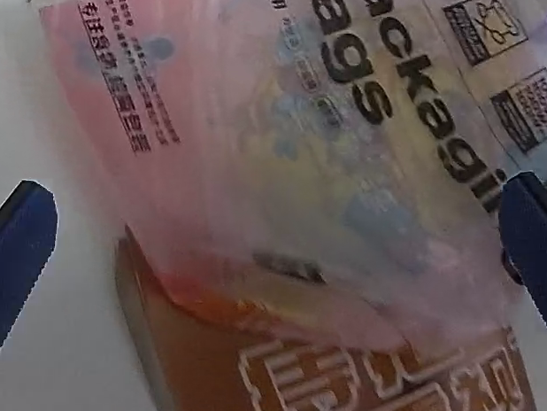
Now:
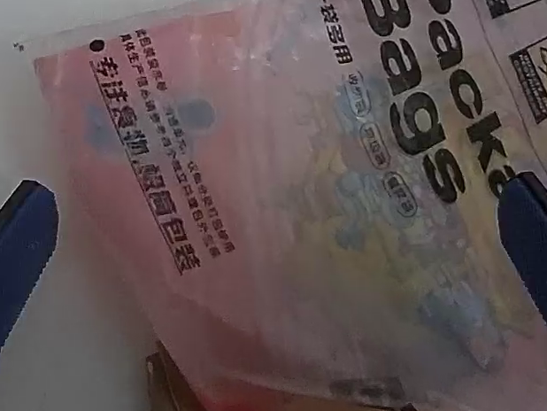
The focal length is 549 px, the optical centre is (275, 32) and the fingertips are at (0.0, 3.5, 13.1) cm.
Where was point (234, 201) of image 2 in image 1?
[187, 116]
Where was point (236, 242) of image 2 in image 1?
[188, 147]
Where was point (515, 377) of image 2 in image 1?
[441, 282]
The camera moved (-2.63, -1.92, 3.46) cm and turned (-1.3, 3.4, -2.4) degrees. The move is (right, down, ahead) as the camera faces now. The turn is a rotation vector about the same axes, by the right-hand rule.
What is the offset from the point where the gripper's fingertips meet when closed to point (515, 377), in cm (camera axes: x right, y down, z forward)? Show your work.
In image 1: (441, 282)
Lens distortion: too large to triangulate
Depth by eye ≈ 11.4 cm
Right of the camera ≈ 6.4 cm
Down from the camera ≈ 9.2 cm
Offset = (right, down, depth) - fingertips = (6.4, 9.2, 11.4) - (0.0, 3.5, 13.1) = (6.4, 5.7, -1.7) cm
Is that point where the fingertips would close? no
